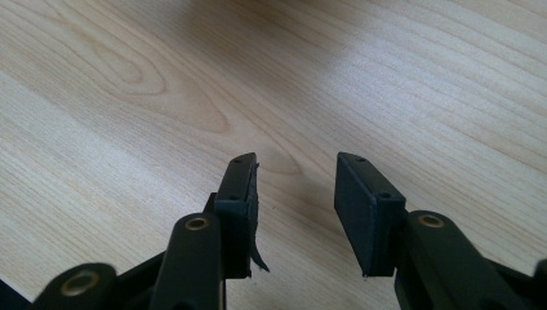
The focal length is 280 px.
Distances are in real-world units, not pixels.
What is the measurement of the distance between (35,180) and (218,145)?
0.302 feet

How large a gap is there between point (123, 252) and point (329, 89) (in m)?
0.123

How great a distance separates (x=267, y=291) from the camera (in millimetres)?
125

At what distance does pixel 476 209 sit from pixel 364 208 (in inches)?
3.15

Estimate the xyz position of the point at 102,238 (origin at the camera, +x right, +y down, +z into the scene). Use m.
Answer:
(-0.080, 0.039, 0.131)

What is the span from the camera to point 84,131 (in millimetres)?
136

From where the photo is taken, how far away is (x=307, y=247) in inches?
4.94

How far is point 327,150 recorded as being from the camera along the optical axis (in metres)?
0.129

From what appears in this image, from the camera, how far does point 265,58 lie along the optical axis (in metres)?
0.134

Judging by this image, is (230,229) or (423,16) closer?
(230,229)

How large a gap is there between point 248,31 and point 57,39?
9.8 cm

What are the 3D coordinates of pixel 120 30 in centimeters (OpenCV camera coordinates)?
(-7.6, -6.3, 14.0)

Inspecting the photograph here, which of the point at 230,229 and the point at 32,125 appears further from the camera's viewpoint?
the point at 32,125

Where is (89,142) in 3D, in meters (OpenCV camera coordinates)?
(-0.089, -0.006, 0.136)

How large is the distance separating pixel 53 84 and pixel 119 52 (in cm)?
3.7

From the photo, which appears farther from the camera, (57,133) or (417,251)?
(57,133)

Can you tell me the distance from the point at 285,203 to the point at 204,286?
0.257ft

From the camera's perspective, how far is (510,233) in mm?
121

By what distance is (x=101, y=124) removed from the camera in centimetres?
13.6

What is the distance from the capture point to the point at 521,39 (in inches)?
5.03

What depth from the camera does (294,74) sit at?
13.3cm
